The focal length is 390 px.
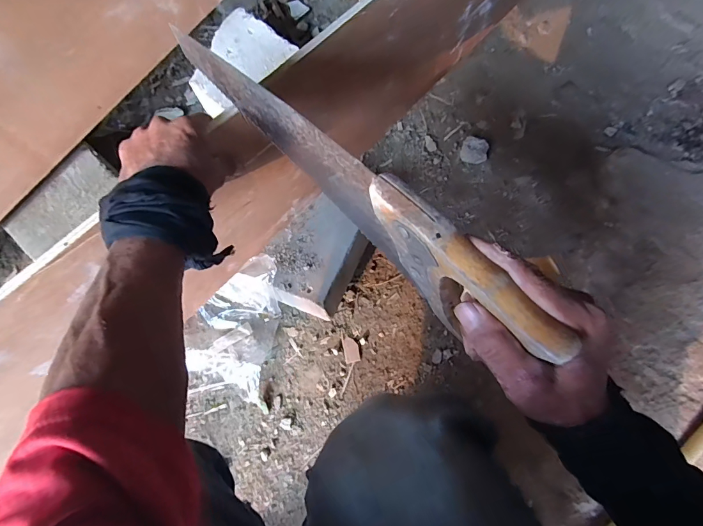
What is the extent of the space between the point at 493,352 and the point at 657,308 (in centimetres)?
53.1

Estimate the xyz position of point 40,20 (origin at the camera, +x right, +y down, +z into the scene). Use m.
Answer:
(-0.486, -0.379, 0.603)

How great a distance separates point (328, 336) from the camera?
696mm

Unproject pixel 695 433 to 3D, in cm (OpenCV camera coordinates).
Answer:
(50.7, 25.1, 56.9)

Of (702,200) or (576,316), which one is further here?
(702,200)

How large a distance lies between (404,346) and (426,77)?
0.488m

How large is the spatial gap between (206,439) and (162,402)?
47.6 centimetres

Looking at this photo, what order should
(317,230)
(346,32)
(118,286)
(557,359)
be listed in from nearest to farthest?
(557,359), (118,286), (346,32), (317,230)

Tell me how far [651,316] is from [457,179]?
0.396 m

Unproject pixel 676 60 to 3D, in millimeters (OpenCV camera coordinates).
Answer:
(708, -442, 840)

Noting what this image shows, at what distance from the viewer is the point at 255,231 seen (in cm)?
58.8

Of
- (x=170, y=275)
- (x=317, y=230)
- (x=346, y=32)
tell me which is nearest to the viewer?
(x=170, y=275)

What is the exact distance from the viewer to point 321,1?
94.5cm

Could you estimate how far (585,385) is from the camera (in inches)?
9.41

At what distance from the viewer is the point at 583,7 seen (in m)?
0.878

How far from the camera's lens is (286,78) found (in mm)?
450

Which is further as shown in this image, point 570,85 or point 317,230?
point 570,85

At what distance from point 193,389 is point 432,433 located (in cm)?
58.3

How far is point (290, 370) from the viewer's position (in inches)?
26.97

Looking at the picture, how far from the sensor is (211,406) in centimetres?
67.8

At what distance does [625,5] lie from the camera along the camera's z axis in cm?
86.2

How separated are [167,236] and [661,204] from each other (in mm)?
755

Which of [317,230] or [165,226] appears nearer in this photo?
[165,226]
